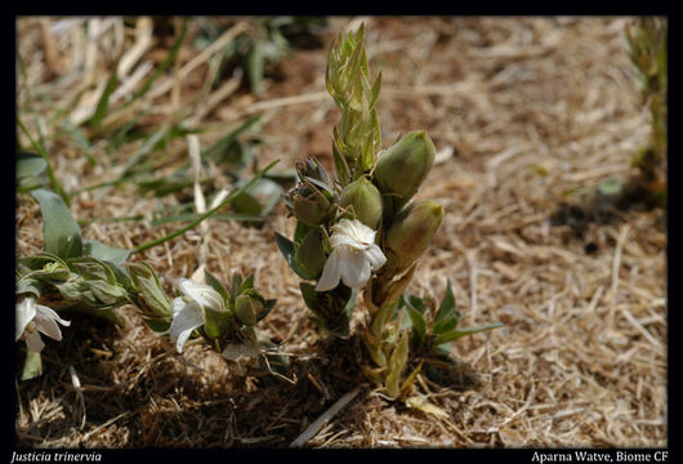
longest side of the green leaf at pixel [200, 214]	0.029 metres.
width of the green leaf at pixel [200, 214] in scene	0.003 metres.
width of the green seed pod at pixel [405, 168] in scene	0.010 metres.
